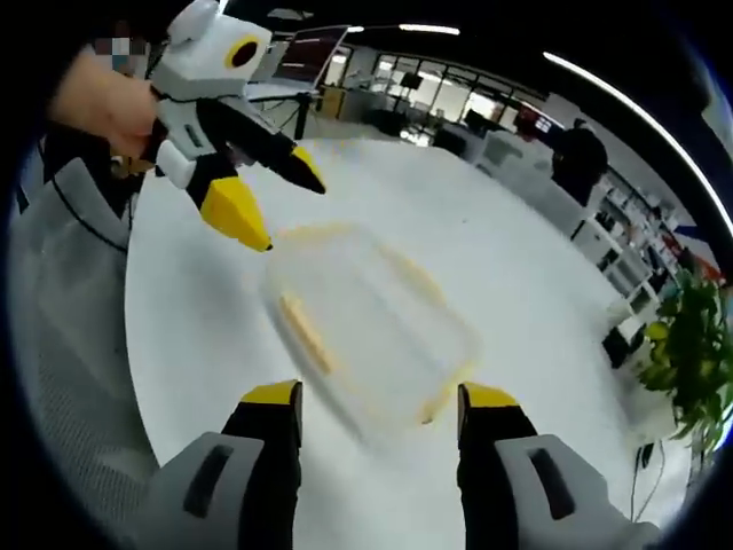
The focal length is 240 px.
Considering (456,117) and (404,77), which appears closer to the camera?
(404,77)

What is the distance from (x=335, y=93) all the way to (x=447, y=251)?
5.05 m

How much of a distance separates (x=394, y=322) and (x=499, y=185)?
920 millimetres

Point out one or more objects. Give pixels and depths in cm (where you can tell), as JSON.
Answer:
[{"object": "yellow latch", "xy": [307, 332]}, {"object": "container", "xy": [367, 327], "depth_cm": 23.9}, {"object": "table", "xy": [195, 332], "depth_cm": 17.7}]

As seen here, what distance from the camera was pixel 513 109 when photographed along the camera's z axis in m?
3.67

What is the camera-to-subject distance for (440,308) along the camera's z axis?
284mm

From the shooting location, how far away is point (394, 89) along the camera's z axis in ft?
13.63

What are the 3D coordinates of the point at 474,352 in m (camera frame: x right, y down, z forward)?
(0.111, 0.083, 0.251)

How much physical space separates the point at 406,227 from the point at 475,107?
5606mm

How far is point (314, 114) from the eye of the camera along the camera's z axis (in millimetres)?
4118

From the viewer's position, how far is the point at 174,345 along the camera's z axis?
6.32 inches

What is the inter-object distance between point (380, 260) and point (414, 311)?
0.08 m

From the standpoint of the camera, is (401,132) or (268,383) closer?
(268,383)

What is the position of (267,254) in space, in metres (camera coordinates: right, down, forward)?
(-0.130, -0.029, 0.269)

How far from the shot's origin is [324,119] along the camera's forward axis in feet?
13.18

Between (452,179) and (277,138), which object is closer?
(277,138)

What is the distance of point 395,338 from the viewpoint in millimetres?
239

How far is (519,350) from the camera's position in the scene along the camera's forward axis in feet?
0.88
